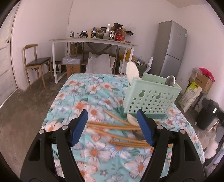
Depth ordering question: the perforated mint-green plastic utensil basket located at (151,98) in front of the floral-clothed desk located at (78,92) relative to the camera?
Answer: yes
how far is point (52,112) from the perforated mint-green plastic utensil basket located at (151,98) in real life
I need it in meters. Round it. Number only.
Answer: 0.32
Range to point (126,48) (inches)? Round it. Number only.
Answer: 56
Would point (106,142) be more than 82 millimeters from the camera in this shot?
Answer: yes
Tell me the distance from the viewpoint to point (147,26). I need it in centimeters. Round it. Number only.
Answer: 172
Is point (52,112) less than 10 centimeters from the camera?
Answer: no
